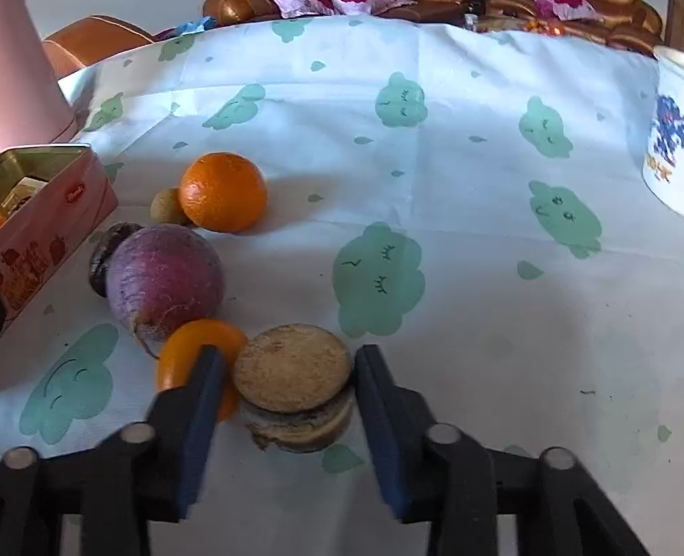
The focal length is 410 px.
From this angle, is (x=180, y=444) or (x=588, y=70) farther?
(x=588, y=70)

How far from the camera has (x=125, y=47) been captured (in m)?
1.014

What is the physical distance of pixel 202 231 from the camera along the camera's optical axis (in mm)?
218

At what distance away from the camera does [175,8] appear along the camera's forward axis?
79.65 inches

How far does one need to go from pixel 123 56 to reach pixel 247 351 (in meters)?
0.452

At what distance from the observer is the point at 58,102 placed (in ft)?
1.079

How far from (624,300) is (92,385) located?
0.831ft

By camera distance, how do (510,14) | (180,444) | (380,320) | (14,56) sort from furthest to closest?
(510,14) > (14,56) > (380,320) > (180,444)

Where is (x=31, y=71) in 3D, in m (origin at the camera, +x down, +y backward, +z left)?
(-0.209, -0.279, 0.311)

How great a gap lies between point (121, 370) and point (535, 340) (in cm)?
17.9

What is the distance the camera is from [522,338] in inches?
6.21

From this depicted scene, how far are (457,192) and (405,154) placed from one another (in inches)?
2.06

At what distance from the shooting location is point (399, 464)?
0.075 metres

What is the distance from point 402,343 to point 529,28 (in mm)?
2087

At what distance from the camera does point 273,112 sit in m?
0.315

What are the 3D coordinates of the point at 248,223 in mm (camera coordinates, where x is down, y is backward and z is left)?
(-29, -209, 49)

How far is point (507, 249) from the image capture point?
0.634ft

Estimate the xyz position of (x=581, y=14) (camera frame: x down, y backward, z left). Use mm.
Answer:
(-1918, -2185, -1930)

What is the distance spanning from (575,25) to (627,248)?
3.027 meters

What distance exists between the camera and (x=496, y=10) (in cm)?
258.1

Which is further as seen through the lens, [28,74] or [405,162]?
[28,74]

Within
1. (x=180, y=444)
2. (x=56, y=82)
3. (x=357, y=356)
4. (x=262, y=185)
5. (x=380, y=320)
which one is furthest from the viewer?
(x=56, y=82)

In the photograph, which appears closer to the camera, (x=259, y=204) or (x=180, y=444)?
(x=180, y=444)
